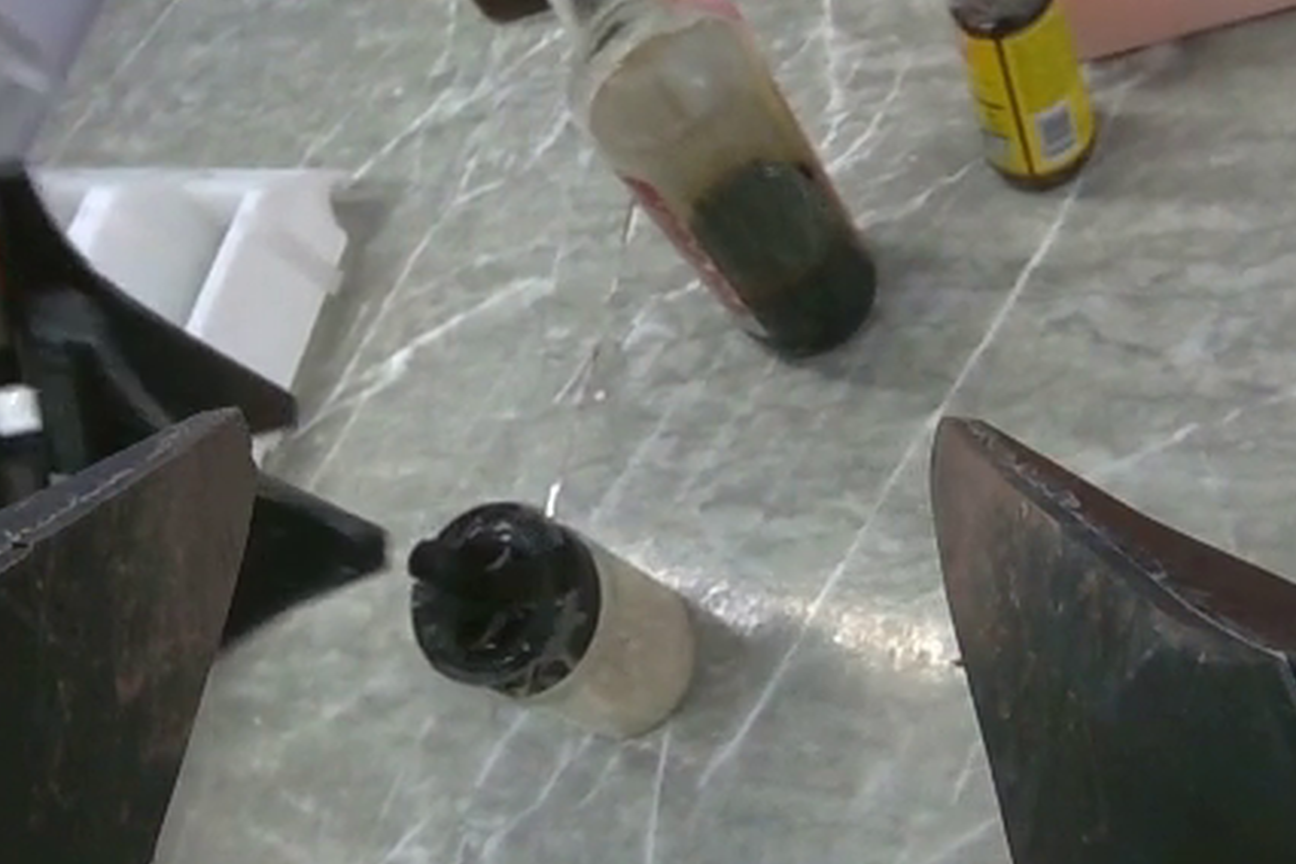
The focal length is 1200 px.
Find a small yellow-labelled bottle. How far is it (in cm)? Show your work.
Position in the image: (1023, 71)
Edges: (963, 38), (1061, 14)
Span in the image = sqrt((1061 - 963)**2 + (38 - 14)**2) = 101 px
True span ~ 3.4 cm
Distance from the camera = focal length * true span / span in the image = 1200 * 3.4 / 101 = 40.4 cm
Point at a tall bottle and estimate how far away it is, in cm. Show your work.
Position in the image: (673, 92)
Edges: (603, 154), (760, 49)
Span in the image = sqrt((760 - 603)**2 + (154 - 49)**2) = 189 px
True span ~ 6.0 cm
Distance from the camera = focal length * true span / span in the image = 1200 * 6.0 / 189 = 38.1 cm
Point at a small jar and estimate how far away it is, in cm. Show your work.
Position in the image: (530, 613)
Edges: (519, 701), (580, 536)
Span in the image = sqrt((580 - 519)**2 + (701 - 536)**2) = 176 px
True span ~ 5.7 cm
Distance from the camera = focal length * true span / span in the image = 1200 * 5.7 / 176 = 38.9 cm
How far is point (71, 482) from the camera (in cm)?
11.7
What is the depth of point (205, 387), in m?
0.384
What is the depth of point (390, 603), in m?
0.545
